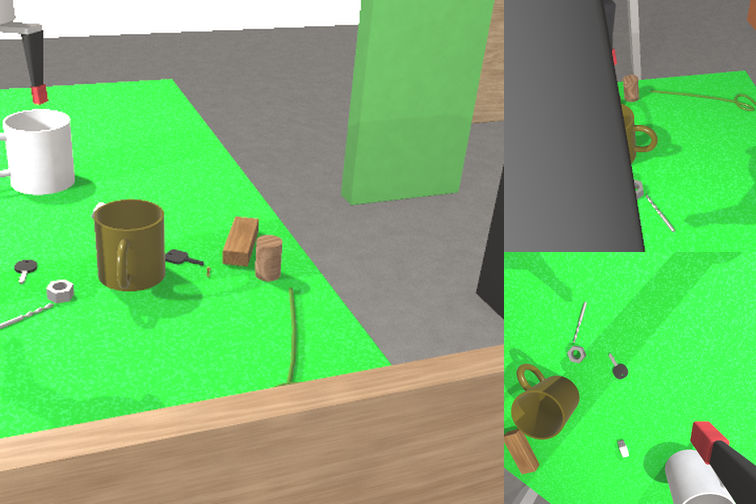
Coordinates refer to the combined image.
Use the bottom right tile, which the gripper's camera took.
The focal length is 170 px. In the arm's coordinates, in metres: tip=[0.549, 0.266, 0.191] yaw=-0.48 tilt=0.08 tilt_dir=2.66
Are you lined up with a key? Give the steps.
Key: at (618, 369)
Going straight down, the gripper lands at: (616, 361)
Offset right in the picture ≈ 0.003 m
Offset up in the picture ≈ -0.014 m
Picture right, in the arm's axes = (cos(yaw), sin(yaw)) = (cos(-0.48), sin(-0.48)) = (0.887, -0.462)
Picture up, in the arm's axes = (-sin(yaw), cos(yaw)) = (0.462, 0.887)
Move = offset right * picture right + offset up * picture up = 0.003 * (0.887, -0.462) + (-0.014) * (0.462, 0.887) = (-0.004, -0.014) m
Target = tip + move = (0.549, 0.266) + (-0.004, -0.014) = (0.545, 0.252) m
Length of the move = sqrt((-0.004)^2 + (-0.014)^2) = 0.015 m
Lined up (within 0.02 m)? 0.015 < 0.02, so yes
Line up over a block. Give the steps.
Block: at (521, 451)
Going straight down, the gripper lands at: (616, 361)
Offset right in the picture ≈ -0.184 m
Offset up in the picture ≈ -0.181 m
Picture right, in the arm's axes = (cos(yaw), sin(yaw)) = (cos(-0.48), sin(-0.48)) = (0.887, -0.462)
Picture up, in the arm's axes = (-sin(yaw), cos(yaw)) = (0.462, 0.887)
Move = offset right * picture right + offset up * picture up = -0.184 * (0.887, -0.462) + (-0.181) * (0.462, 0.887) = (-0.247, -0.076) m
Target = tip + move = (0.549, 0.266) + (-0.247, -0.076) = (0.302, 0.190) m
Length of the move = sqrt((-0.247)^2 + (-0.076)^2) = 0.258 m
Lined up before moving (within 0.02 m)? 0.258 >= 0.02, so no
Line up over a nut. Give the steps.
Nut: at (572, 356)
Going straight down, the gripper lands at: (616, 361)
Offset right in the picture ≈ -0.076 m
Offset up in the picture ≈ 0.007 m
Picture right, in the arm's axes = (cos(yaw), sin(yaw)) = (cos(-0.48), sin(-0.48)) = (0.887, -0.462)
Picture up, in the arm's axes = (-sin(yaw), cos(yaw)) = (0.462, 0.887)
Move = offset right * picture right + offset up * picture up = -0.076 * (0.887, -0.462) + 0.007 * (0.462, 0.887) = (-0.064, 0.041) m
Target = tip + move = (0.549, 0.266) + (-0.064, 0.041) = (0.485, 0.307) m
Length of the move = sqrt((-0.064)^2 + 0.041^2) = 0.076 m
Lined up before moving (within 0.02 m)? 0.076 >= 0.02, so no
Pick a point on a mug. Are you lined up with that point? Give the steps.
Mug: at (540, 407)
Going straight down, the gripper lands at: (616, 361)
Offset right in the picture ≈ -0.139 m
Offset up in the picture ≈ -0.089 m
Picture right, in the arm's axes = (cos(yaw), sin(yaw)) = (cos(-0.48), sin(-0.48)) = (0.887, -0.462)
Picture up, in the arm's axes = (-sin(yaw), cos(yaw)) = (0.462, 0.887)
Move = offset right * picture right + offset up * picture up = -0.139 * (0.887, -0.462) + (-0.089) * (0.462, 0.887) = (-0.164, -0.015) m
Target = tip + move = (0.549, 0.266) + (-0.164, -0.015) = (0.385, 0.251) m
Length of the move = sqrt((-0.164)^2 + (-0.015)^2) = 0.165 m
Lined up (within 0.02 m)? 0.165 >= 0.02, so no
